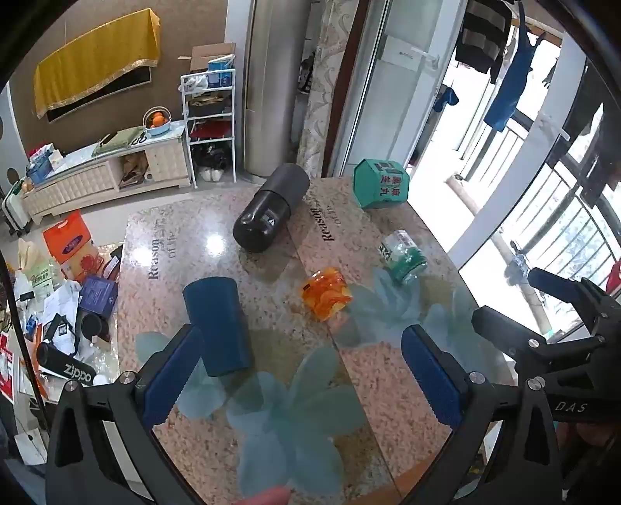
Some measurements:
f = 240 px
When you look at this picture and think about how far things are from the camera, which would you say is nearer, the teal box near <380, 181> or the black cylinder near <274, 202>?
Between the teal box near <380, 181> and the black cylinder near <274, 202>, the one more in the foreground is the black cylinder.

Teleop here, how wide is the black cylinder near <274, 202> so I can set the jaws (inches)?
A grasp on the black cylinder near <274, 202> requires a jaw opening of about 2.7 in.

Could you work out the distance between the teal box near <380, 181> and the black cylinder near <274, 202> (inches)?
The direct distance between the teal box near <380, 181> and the black cylinder near <274, 202> works out to 8.4 in.

